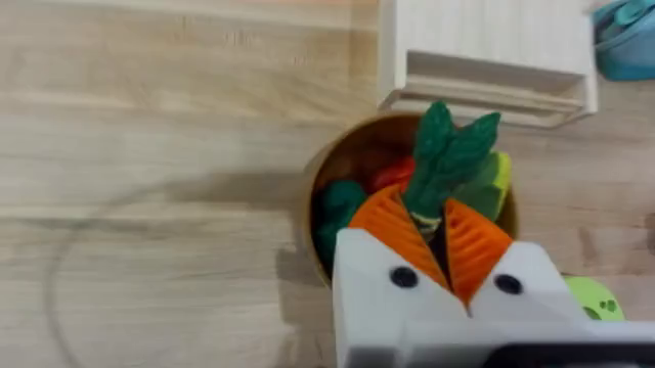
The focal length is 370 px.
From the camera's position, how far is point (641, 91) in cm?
39.6

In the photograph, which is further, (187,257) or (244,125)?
(244,125)

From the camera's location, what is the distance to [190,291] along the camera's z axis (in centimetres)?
29.0

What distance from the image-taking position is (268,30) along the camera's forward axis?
33.6 centimetres

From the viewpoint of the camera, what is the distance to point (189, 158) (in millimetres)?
306

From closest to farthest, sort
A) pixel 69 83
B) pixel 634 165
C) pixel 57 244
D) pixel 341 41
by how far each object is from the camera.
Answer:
pixel 57 244 → pixel 69 83 → pixel 341 41 → pixel 634 165

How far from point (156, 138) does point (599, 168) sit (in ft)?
1.373

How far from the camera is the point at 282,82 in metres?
0.330

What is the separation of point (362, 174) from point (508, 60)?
0.161 metres

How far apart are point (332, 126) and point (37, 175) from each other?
0.235 metres

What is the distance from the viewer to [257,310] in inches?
11.69

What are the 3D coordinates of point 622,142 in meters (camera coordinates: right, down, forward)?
(0.306, -0.047, 0.383)

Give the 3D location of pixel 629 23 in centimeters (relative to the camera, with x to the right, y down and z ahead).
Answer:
(28.0, -15.1, 34.2)

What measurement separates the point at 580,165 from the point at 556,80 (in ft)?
0.321

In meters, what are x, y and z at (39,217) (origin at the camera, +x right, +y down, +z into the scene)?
(-0.214, 0.022, 0.280)

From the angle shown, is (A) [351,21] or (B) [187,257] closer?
(B) [187,257]

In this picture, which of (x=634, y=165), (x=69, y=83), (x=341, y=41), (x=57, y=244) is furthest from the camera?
(x=634, y=165)

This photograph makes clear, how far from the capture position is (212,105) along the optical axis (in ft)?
1.036

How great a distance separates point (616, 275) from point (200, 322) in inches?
15.13

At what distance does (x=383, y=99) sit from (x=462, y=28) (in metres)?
0.086

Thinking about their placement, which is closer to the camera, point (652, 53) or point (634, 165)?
point (652, 53)

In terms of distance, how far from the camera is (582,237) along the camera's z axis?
0.358 metres

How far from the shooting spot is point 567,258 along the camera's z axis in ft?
1.155
